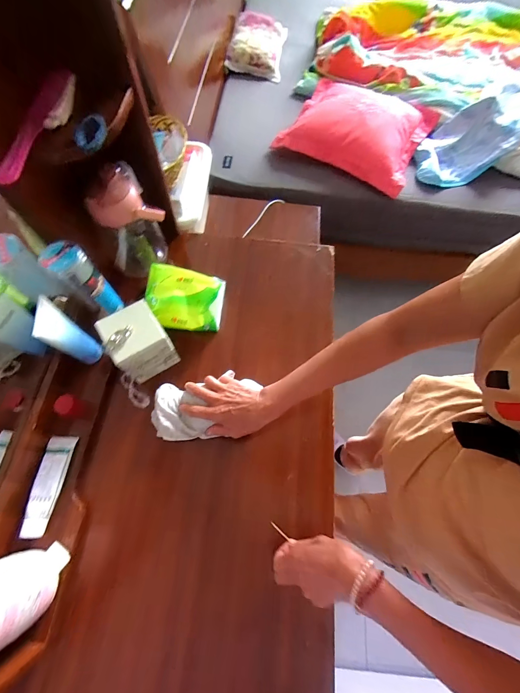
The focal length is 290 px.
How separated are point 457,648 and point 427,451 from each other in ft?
0.60

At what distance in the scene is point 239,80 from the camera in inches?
49.60

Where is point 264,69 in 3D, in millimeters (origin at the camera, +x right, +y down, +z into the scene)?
(21, -1198, 1261)

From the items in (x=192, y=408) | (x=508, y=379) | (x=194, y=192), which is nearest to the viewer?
(x=508, y=379)

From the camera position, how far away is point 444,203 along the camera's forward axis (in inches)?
41.04

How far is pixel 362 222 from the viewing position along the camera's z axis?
3.586 ft

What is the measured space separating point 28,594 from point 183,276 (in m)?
0.48

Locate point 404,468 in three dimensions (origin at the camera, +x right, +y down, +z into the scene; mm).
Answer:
(187, 158, 375)

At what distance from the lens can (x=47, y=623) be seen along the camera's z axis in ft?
1.24

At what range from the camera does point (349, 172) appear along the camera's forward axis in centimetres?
103.5

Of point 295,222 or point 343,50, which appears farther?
point 343,50

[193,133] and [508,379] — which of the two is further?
[193,133]

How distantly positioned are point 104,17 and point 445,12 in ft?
7.10

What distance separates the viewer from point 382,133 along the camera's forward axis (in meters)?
1.03

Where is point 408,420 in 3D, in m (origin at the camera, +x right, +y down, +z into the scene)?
(0.220, 0.110, 0.431)

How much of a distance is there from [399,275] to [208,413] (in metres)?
1.24

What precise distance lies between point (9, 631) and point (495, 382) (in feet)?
1.79

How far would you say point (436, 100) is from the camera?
1214 mm

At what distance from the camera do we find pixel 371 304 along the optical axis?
149.7 centimetres

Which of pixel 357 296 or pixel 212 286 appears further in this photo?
pixel 357 296

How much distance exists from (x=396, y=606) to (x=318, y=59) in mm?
1815

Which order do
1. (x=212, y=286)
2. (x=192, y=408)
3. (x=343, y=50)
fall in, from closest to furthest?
(x=192, y=408) → (x=212, y=286) → (x=343, y=50)

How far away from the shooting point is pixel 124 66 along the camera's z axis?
0.37 m
